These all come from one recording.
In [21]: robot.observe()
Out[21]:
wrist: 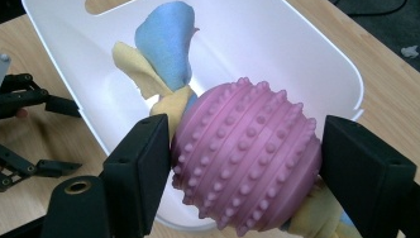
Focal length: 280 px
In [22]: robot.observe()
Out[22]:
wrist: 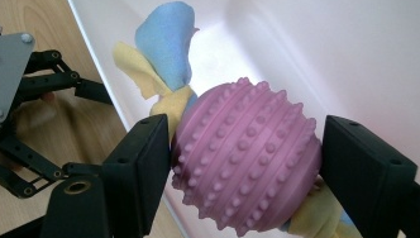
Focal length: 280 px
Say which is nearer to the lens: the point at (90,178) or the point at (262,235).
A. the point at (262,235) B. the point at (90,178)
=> B. the point at (90,178)
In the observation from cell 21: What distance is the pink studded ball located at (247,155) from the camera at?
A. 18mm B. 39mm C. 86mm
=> C. 86mm
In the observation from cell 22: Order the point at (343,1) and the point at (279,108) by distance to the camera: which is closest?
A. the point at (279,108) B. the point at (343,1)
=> A. the point at (279,108)
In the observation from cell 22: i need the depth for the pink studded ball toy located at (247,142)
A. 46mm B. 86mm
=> B. 86mm
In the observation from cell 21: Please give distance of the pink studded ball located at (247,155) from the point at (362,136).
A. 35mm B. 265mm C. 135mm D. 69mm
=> A. 35mm
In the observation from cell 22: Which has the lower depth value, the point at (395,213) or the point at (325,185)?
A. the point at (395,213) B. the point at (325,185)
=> A. the point at (395,213)
